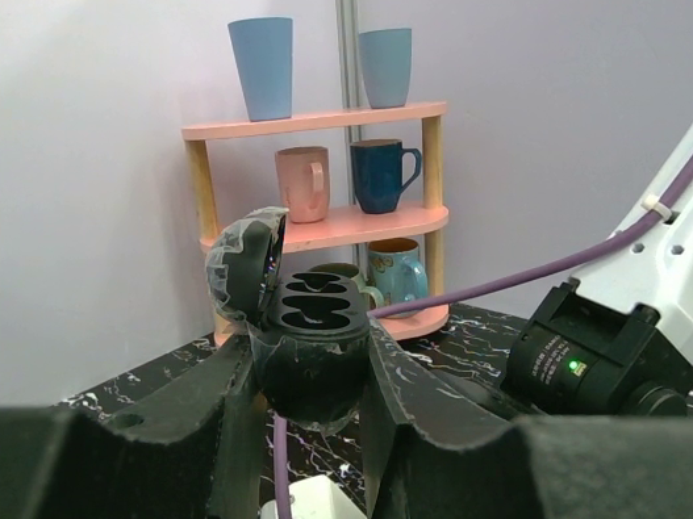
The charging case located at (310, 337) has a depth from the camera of 4.2 inches.
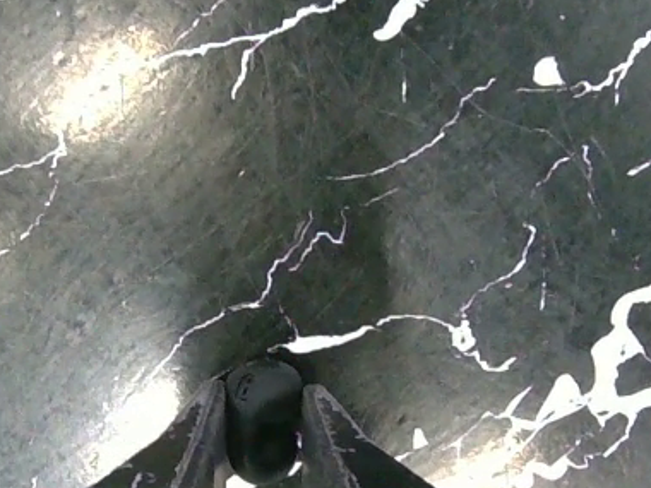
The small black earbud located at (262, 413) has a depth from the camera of 5.5 inches.
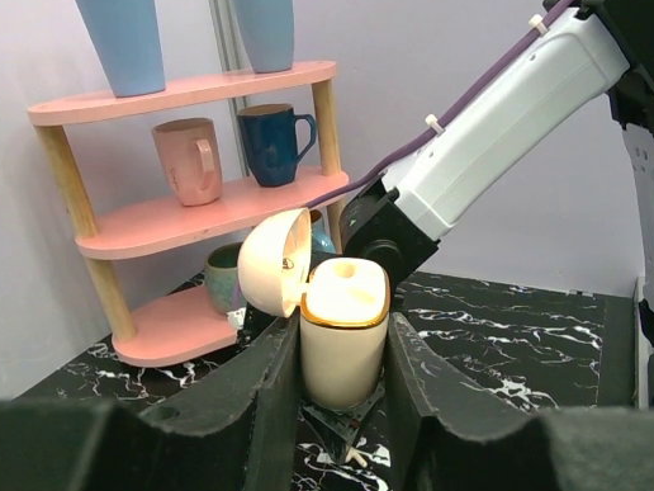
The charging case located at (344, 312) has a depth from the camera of 4.6 inches.
